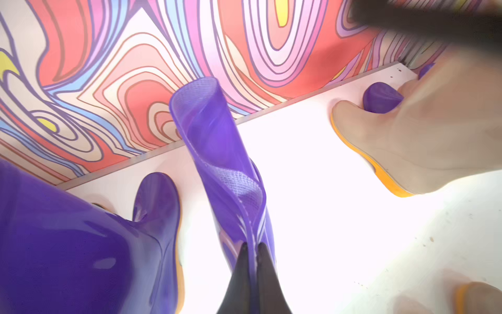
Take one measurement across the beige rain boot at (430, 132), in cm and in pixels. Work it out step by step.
True size ~ 15.5 cm
Endpoints: (414, 83), (447, 183)
Apparent size = sqrt((447 - 414)**2 + (183 - 83)**2) = 105 px
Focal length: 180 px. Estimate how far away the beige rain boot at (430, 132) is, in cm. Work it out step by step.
Depth = focal length * true size / apparent size = 180 * 15.5 / 105 = 26.6 cm
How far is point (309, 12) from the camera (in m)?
0.362
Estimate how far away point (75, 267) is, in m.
0.135
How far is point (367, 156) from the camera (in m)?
0.382
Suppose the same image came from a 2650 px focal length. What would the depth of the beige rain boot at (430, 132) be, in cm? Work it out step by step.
Depth = focal length * true size / apparent size = 2650 * 15.5 / 105 = 391.2 cm
